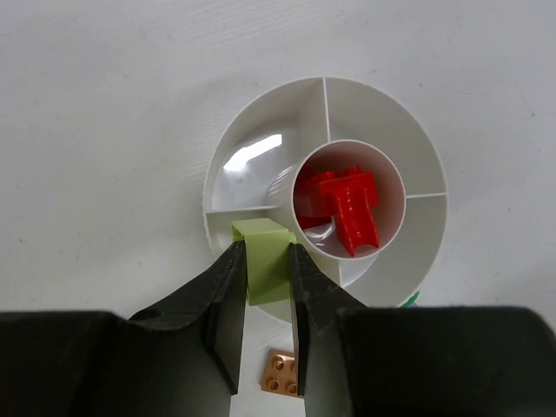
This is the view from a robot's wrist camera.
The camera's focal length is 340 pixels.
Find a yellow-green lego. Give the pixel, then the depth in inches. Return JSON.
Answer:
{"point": [265, 265], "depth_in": 5.6}
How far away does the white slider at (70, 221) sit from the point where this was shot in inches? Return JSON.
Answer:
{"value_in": null}
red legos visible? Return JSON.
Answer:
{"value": true}
